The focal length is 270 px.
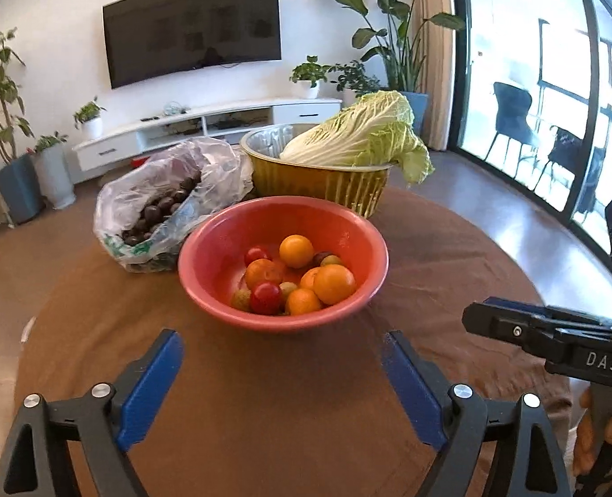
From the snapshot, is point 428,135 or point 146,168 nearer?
point 146,168

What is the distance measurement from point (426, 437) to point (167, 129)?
2306 mm

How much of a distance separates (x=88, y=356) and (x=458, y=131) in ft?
9.935

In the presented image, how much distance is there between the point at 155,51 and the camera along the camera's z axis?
4.614ft

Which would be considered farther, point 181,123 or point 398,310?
point 181,123

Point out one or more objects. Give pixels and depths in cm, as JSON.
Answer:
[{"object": "gold ribbed bowl", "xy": [334, 183], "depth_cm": 33.2}, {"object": "red bowl", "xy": [218, 241], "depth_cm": 28.8}, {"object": "round table", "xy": [272, 419], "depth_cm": 17.7}, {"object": "napa cabbage", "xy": [361, 130], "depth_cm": 32.4}]

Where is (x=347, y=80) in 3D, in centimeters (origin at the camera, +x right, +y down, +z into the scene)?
(35.2, -132.1, 185.8)

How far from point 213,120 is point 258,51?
2.167 feet

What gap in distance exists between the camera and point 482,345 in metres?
0.224

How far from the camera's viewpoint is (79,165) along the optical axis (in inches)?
63.24

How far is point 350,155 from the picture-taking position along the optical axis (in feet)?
1.098

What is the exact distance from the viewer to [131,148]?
62.31 inches

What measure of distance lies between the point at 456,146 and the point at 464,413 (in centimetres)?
297.1

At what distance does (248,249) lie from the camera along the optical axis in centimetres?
31.6

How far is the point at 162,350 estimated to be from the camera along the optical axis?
0.089 meters

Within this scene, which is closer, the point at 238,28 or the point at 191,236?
the point at 191,236

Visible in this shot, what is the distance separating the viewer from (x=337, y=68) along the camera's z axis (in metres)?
1.814

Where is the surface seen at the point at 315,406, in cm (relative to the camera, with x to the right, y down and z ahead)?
(1.0, 12.1, 18.7)
